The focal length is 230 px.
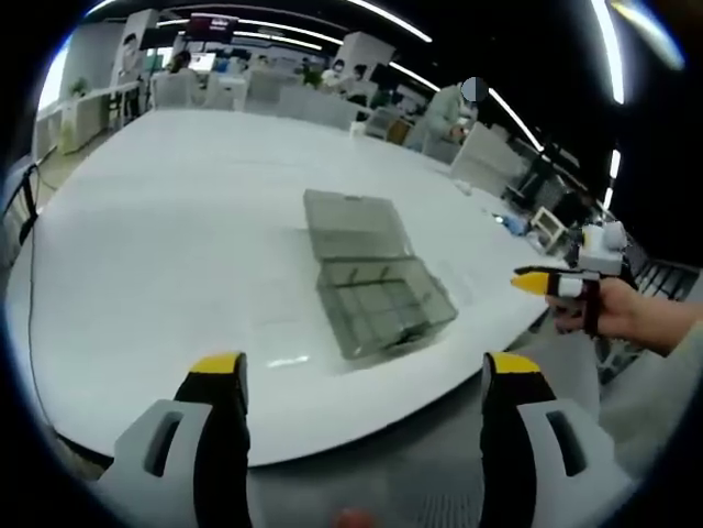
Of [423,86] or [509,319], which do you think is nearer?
[509,319]

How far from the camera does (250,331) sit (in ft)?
0.729

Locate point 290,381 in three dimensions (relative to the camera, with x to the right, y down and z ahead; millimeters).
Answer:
(-71, 124, 201)

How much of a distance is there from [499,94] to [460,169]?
4.049m

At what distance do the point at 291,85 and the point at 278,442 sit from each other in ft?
6.340

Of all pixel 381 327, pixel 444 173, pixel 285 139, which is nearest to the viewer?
pixel 381 327

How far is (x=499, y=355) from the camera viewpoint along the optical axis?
0.095 metres

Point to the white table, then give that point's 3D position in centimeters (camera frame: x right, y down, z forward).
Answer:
(165,220), at (-31.0, -5.5, 26.9)

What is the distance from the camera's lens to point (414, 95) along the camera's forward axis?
11.938 ft

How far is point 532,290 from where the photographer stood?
234 mm

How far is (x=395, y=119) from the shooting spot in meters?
2.729

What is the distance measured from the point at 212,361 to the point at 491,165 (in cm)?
160.6

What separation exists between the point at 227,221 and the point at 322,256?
0.584 feet

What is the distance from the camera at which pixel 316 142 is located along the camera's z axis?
0.795 m

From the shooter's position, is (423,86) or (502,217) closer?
(502,217)

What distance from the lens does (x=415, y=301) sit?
1.164 feet

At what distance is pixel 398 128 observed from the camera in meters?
2.855

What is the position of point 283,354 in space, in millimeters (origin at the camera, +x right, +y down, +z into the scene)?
(-81, 103, 220)

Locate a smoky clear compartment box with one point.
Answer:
(379,288)
